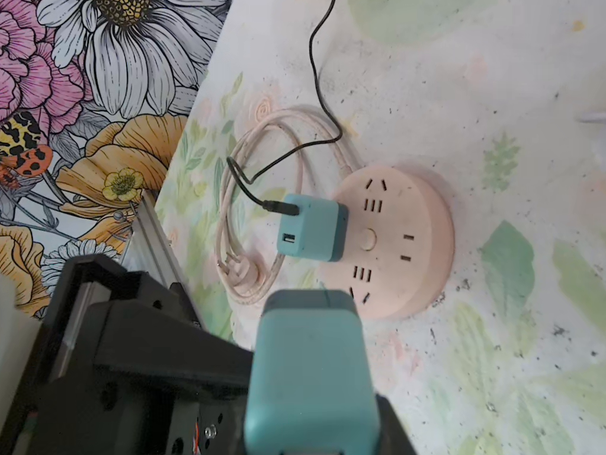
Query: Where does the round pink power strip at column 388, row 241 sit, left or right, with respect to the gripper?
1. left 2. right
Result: 2.
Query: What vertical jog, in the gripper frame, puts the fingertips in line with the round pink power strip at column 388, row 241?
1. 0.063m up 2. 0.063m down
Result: 2.
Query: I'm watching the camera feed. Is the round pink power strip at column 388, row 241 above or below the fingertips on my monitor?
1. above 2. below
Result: 1.
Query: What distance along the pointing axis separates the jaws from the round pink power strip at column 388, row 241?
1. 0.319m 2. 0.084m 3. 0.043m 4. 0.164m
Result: 4.
